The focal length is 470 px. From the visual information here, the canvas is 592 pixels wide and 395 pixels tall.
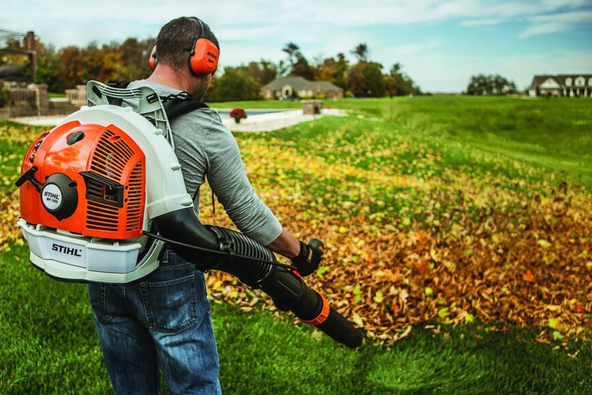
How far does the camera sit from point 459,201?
7.68 metres

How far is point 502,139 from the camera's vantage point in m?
31.1

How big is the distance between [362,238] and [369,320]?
71.5 inches

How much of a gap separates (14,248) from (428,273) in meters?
4.29

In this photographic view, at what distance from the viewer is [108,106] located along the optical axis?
1490 mm

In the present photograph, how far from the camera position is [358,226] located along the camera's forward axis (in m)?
6.39

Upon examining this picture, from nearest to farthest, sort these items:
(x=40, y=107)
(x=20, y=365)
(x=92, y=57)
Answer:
(x=20, y=365) → (x=40, y=107) → (x=92, y=57)

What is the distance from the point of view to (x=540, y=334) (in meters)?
4.23

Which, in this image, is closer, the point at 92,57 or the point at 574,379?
the point at 574,379

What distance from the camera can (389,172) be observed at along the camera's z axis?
1241 cm

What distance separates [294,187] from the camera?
8.22m

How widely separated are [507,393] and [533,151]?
27.7 m

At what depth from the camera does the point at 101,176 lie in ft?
4.46

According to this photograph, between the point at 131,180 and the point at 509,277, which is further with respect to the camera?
the point at 509,277

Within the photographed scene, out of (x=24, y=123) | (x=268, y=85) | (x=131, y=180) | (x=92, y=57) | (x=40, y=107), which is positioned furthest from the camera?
(x=268, y=85)

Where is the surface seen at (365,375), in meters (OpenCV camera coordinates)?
(0.50, 1.29, 3.46)

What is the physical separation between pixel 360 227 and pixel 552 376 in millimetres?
3052

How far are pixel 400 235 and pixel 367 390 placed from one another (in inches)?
108

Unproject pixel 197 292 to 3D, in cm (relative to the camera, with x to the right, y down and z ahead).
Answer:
(-37, 36, 177)

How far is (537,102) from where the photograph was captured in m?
43.6

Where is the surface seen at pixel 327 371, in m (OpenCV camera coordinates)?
(0.23, 1.26, 3.45)

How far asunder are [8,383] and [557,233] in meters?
6.75

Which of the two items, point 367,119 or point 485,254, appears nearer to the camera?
point 485,254
